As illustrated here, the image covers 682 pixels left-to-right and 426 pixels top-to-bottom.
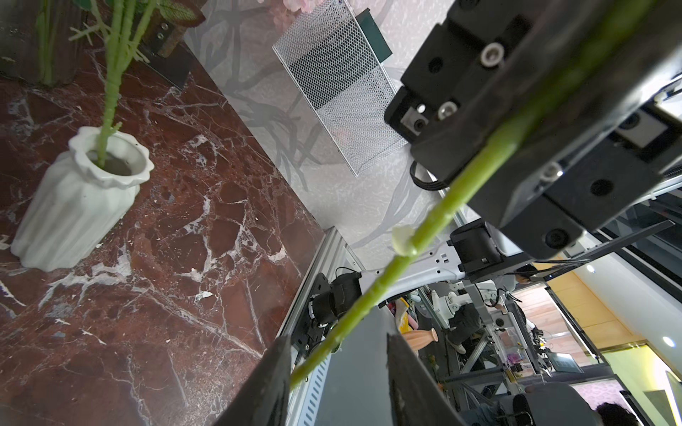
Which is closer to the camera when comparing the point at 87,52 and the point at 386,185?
the point at 87,52

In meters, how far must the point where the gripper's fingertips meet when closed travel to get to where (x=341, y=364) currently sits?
0.560

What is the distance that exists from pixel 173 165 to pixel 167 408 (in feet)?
1.154

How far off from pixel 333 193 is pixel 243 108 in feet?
1.219

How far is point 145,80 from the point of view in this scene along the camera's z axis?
47.0 cm

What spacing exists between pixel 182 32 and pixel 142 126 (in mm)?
227

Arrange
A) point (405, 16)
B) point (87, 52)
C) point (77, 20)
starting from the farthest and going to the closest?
point (405, 16), point (87, 52), point (77, 20)

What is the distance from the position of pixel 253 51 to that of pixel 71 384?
2.369 feet

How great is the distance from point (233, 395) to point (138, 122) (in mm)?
453

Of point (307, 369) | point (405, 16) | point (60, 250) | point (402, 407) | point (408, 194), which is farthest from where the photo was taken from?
point (408, 194)

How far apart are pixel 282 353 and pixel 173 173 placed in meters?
0.463

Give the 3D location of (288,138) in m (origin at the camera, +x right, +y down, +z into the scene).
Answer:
(-0.158, -0.213, 0.747)

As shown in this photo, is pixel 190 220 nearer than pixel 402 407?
No

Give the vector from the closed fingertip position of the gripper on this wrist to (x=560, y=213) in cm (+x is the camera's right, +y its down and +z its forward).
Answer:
(8.8, -5.0, 0.0)

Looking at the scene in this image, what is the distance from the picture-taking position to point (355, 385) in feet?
1.892

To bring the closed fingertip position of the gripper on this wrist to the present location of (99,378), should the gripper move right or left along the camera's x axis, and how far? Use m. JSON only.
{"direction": "left", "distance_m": 0.258}

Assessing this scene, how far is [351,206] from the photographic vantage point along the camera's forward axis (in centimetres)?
80.3

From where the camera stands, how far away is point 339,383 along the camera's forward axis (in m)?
0.540

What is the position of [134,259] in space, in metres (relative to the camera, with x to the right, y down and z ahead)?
(-0.282, 0.062, 0.327)

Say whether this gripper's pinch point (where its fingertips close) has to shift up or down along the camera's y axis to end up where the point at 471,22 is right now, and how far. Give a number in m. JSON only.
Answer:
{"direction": "up", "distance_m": 0.122}

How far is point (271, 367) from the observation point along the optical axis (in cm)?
7.5

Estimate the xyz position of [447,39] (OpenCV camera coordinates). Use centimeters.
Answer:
(4.7, -7.1, 10.4)

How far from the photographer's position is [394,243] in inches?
2.54

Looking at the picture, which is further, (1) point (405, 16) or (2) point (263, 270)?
(1) point (405, 16)

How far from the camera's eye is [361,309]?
0.255ft

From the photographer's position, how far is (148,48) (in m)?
0.501

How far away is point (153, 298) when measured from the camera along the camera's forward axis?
12.86 inches
